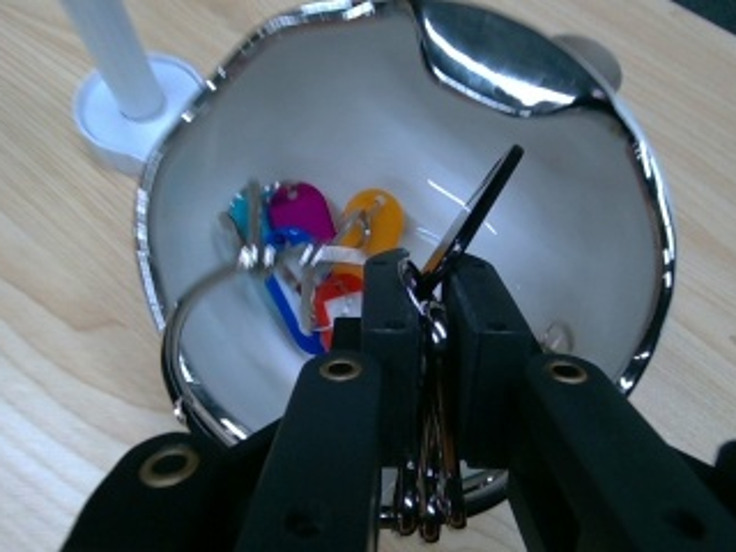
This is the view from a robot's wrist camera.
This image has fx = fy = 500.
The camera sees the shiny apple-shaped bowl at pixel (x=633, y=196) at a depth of 11.5 cm.
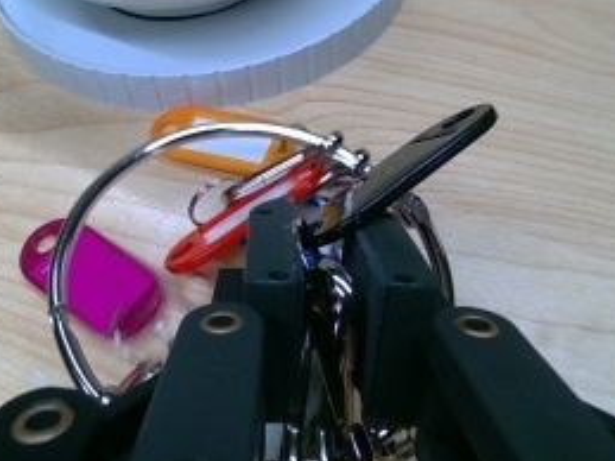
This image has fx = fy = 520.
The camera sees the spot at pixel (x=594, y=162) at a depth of 16.0 cm.
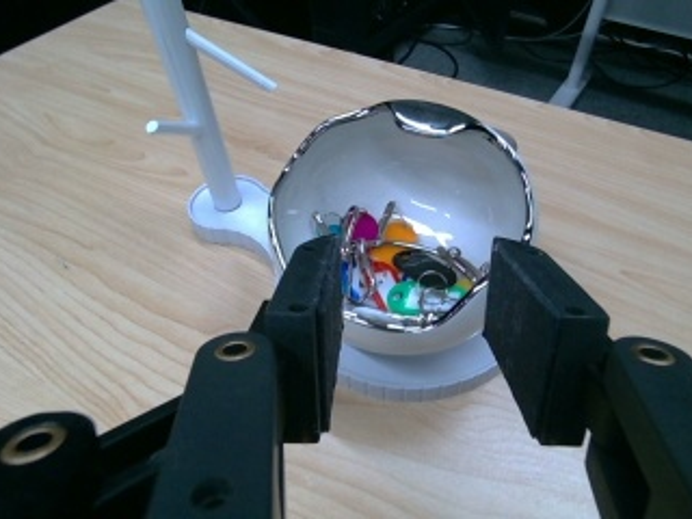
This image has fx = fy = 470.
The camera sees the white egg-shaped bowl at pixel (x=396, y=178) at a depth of 29.6 cm.
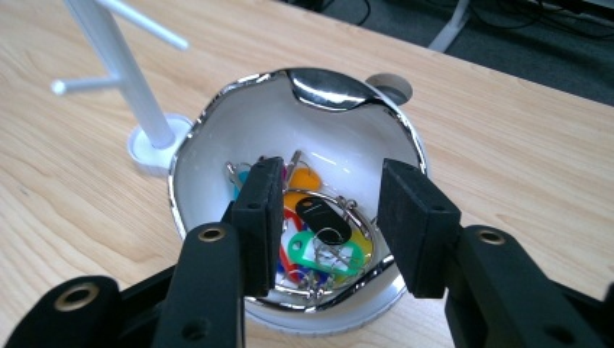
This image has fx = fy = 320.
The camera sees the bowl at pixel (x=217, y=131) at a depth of 18.8 cm.
